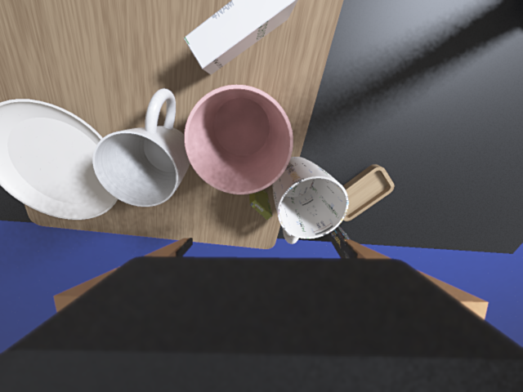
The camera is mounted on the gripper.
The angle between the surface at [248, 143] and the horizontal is 0 deg.
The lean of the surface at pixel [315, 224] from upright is 1 deg.
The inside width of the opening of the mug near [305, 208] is 74 mm.
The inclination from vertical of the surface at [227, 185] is 1 deg.
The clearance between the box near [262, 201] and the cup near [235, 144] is 30 mm.
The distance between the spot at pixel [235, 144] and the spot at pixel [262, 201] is 87 mm.
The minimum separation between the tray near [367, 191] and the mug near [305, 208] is 37 mm.
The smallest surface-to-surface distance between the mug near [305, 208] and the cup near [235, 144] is 21 mm.
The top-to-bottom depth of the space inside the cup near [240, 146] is 107 mm.
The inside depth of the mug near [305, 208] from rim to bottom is 94 mm.
